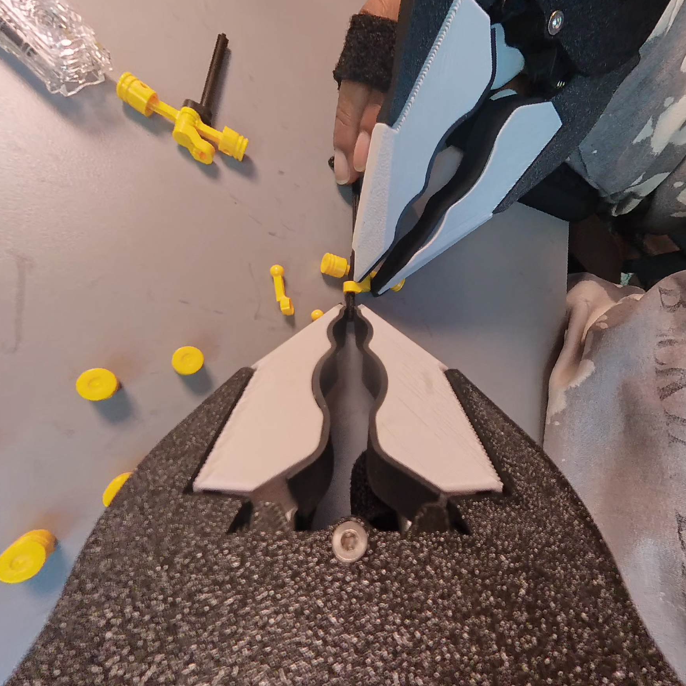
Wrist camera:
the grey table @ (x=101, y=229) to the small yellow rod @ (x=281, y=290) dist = 6.5 centimeters
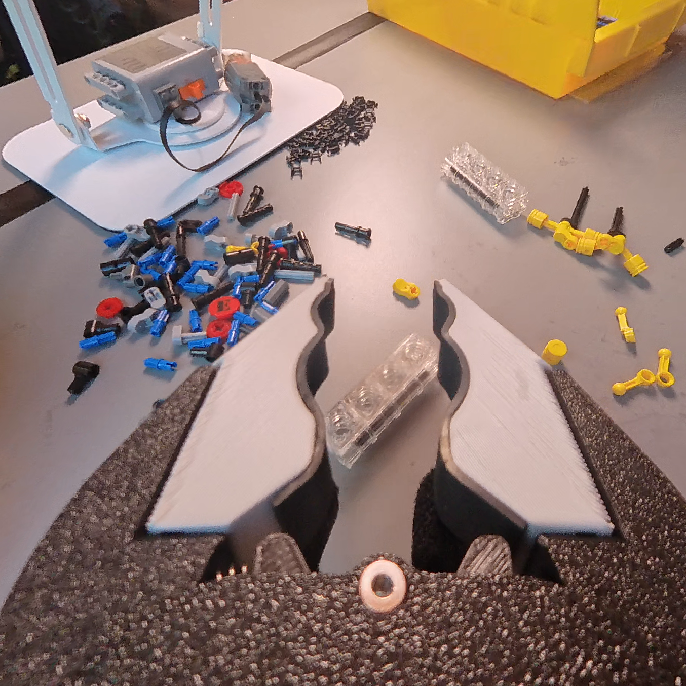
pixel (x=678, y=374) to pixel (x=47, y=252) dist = 36.4 centimeters
